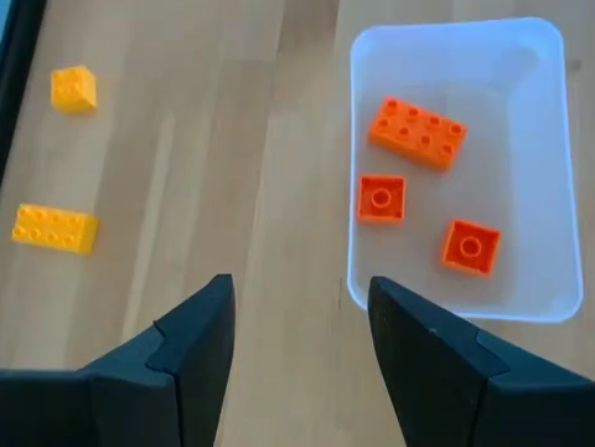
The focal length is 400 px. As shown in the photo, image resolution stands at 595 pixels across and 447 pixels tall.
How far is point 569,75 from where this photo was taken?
1.063 feet

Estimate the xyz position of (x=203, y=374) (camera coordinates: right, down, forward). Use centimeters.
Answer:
(-1.7, 2.8, 7.2)

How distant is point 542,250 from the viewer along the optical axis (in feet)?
0.881

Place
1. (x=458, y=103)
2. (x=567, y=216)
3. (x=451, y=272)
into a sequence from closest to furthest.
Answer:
1. (x=567, y=216)
2. (x=451, y=272)
3. (x=458, y=103)

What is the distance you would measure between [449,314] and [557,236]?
0.211m

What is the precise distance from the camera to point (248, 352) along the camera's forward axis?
301 millimetres

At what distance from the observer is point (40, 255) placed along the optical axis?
33.2cm

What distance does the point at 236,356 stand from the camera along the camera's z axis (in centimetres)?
30.1

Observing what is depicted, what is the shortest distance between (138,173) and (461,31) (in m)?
0.268

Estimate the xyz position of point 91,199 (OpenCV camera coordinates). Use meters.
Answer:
(-0.181, -0.021, 0.339)

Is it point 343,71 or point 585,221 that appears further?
point 343,71

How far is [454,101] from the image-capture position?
0.327 m

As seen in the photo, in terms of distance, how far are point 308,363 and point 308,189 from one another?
13.3cm

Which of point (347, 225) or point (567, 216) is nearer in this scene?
point (567, 216)

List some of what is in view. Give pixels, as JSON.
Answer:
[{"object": "clear bin", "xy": [353, 148]}]

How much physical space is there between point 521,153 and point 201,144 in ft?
0.816

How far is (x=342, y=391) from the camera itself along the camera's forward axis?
0.952 ft

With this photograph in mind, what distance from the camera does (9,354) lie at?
0.316 meters
